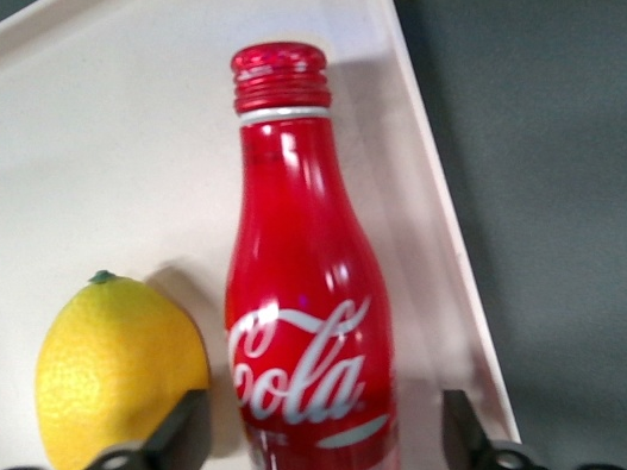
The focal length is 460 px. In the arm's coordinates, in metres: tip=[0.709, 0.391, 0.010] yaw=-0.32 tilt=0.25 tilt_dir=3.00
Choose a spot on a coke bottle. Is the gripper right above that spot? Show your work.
Coke bottle: pixel (308, 353)
Where the gripper would land: (320, 404)
Gap right in the image ≈ 0.005 m (measured parallel to the ground, though from here the point appears left of the landing spot)
Gap up in the image ≈ 0.028 m
Image right, in the arm's axes = (cos(yaw), sin(yaw)) = (cos(-0.32), sin(-0.32)) = (0.949, -0.315)
Image up, in the arm's axes = (-sin(yaw), cos(yaw)) = (0.315, 0.949)
Move = gap right × image right + gap up × image up = 0.005 × (0.949, -0.315) + 0.028 × (0.315, 0.949) = (0.014, 0.025) m
New position = tip + move = (0.709, 0.391) + (0.014, 0.025) = (0.723, 0.416) m
Distance to move = √(0.014² + 0.025²) = 0.029 m
Lined up (within 0.02 m)? 0.029 ≥ 0.02, so no
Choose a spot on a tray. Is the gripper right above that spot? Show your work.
Tray: pixel (106, 141)
Where the gripper would land: (320, 404)
Gap right in the image ≈ -0.096 m
Gap up in the image ≈ 0.092 m
Image right, in the arm's axes = (cos(yaw), sin(yaw)) = (cos(-0.32), sin(-0.32)) = (0.949, -0.315)
Image up, in the arm's axes = (-sin(yaw), cos(yaw)) = (0.315, 0.949)
Move = gap right × image right + gap up × image up = -0.096 × (0.949, -0.315) + 0.092 × (0.315, 0.949) = (-0.062, 0.118) m
New position = tip + move = (0.709, 0.391) + (-0.062, 0.118) = (0.647, 0.509) m
Distance to move = √((-0.062)² + 0.118²) = 0.133 m
Lined up (within 0.02 m)? 0.133 ≥ 0.02, so no
